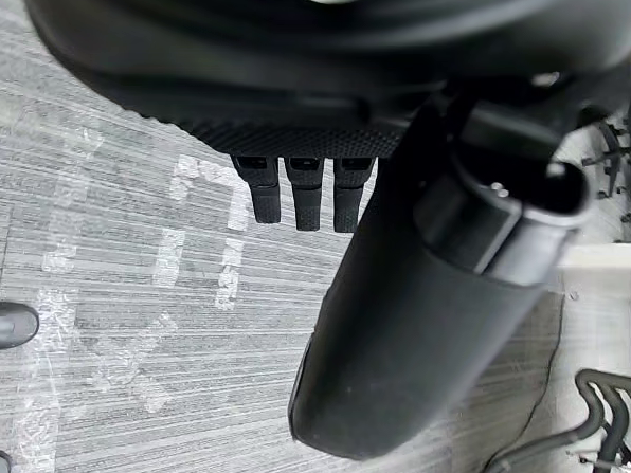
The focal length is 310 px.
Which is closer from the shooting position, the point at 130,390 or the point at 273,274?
the point at 130,390

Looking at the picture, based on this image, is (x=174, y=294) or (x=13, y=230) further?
(x=174, y=294)

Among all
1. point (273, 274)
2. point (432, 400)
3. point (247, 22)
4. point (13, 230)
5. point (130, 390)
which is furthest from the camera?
point (273, 274)

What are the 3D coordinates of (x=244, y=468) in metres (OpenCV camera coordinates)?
(-0.145, 0.472, 0.635)

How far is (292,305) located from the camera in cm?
72.8

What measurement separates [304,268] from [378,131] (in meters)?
0.70

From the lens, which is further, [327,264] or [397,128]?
[327,264]

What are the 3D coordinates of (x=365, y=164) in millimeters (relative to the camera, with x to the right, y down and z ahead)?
(19, -27, 121)

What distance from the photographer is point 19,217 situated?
0.46 metres

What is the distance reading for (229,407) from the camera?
0.63 meters

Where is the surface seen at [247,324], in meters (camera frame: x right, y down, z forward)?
(-0.141, 0.184, 0.661)

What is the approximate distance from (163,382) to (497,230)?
0.66m

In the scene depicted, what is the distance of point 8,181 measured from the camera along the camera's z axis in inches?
17.87

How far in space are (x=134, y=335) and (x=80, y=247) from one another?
0.17 metres

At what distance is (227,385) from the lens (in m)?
0.63

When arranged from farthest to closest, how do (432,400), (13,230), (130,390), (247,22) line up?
(130,390) → (13,230) → (432,400) → (247,22)

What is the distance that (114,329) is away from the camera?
53.1 centimetres

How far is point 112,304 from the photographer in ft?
1.74

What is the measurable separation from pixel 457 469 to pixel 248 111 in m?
1.40

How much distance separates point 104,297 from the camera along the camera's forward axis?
20.57 inches

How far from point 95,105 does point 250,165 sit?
1.789ft

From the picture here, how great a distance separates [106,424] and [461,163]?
0.67 metres

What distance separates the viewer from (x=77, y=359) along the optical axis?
50.0 cm
